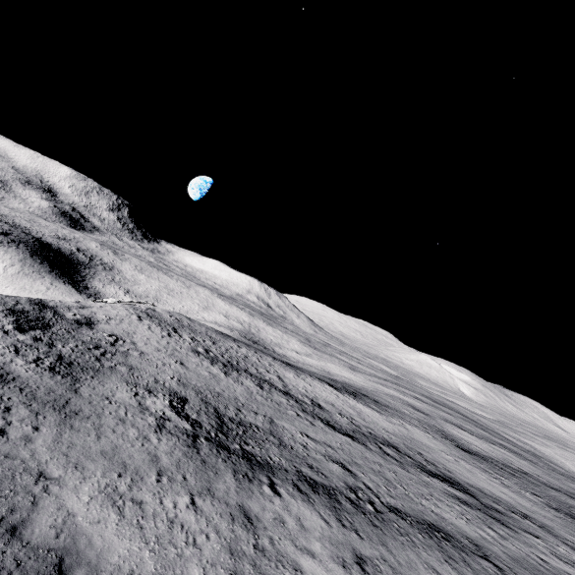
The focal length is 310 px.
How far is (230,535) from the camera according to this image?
10.1m

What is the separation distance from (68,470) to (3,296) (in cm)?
2240

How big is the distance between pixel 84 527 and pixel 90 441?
14.4ft

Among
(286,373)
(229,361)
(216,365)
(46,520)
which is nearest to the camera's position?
(46,520)

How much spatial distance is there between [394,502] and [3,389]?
19.8 meters

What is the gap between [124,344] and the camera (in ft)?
87.1

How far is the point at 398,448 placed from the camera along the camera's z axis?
29851mm

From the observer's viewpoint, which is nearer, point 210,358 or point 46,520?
point 46,520

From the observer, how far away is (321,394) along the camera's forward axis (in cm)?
3951

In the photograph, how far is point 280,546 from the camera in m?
10.5

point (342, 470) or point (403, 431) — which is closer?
point (342, 470)

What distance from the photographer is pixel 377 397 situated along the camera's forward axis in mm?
60917

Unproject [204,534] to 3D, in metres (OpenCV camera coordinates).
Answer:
(-2.52, 7.64, 9.74)

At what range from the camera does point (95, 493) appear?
32.0ft

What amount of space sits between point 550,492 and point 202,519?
4999 cm

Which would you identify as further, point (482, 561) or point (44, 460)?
point (482, 561)

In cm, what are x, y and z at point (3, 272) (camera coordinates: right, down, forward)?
(-6794, -321, 7786)

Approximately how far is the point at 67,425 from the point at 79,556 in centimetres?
653

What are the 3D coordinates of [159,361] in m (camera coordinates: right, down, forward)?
(-10.45, 6.17, 26.20)

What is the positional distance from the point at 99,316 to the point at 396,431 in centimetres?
3525

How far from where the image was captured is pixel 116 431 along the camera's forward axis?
13798 millimetres

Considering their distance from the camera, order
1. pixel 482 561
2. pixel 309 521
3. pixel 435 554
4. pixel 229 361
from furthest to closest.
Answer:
1. pixel 229 361
2. pixel 482 561
3. pixel 435 554
4. pixel 309 521

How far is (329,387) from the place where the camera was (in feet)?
152
